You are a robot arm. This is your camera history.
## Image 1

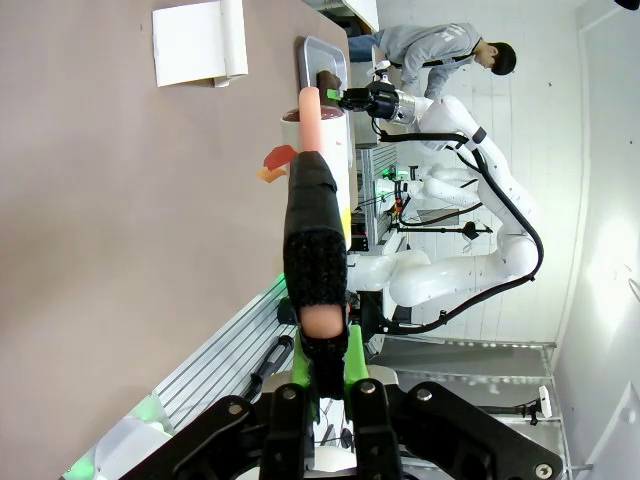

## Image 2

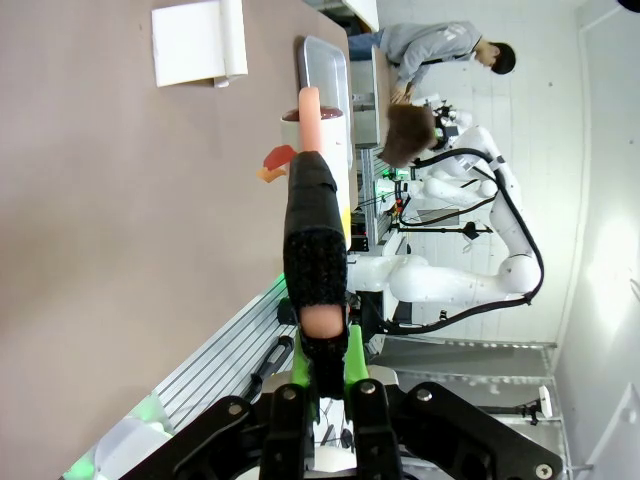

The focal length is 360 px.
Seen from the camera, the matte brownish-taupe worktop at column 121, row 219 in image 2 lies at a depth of 34.3cm.
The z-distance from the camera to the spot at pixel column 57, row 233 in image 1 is 26.8cm.
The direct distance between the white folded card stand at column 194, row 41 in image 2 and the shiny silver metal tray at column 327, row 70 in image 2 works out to 60.5cm.
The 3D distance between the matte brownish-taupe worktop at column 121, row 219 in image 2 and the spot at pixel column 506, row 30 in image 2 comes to 419.9cm.
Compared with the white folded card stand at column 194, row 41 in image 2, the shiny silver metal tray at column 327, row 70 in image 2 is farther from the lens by 52.8cm.
